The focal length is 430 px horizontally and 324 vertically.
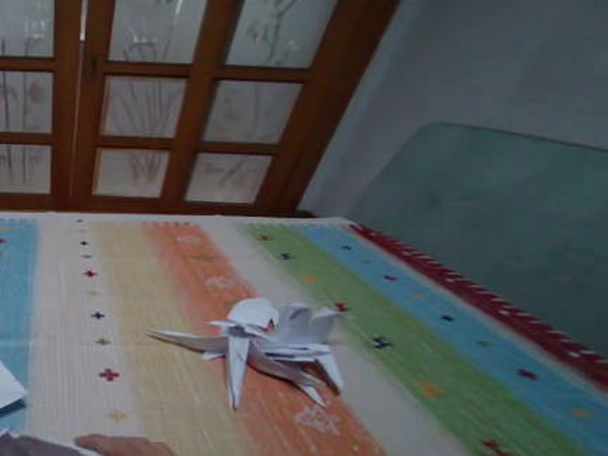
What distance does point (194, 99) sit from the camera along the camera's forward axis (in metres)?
2.142

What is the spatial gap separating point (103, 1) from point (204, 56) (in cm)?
51.9

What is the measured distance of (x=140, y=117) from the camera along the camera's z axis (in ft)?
6.961

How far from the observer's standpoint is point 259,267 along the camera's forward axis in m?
0.775

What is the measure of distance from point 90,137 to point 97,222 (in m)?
1.496

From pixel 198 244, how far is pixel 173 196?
175.4 cm

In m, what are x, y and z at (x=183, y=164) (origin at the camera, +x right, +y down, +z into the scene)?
(-0.564, -0.462, 2.365)

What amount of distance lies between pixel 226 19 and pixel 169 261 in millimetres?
1755

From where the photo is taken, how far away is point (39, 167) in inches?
78.64

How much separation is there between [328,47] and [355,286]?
196.8 cm

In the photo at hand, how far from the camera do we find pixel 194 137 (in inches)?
89.87

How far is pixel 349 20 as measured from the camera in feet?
7.572

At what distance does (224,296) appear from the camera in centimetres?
65.2

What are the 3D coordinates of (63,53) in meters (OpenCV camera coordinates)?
(-0.938, -1.031, 1.745)

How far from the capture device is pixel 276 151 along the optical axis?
2.580 meters

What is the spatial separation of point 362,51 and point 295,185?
0.845 m

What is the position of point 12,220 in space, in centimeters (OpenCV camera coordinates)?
(-49.7, -3.0, 70.1)

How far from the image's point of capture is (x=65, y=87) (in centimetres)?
183.0
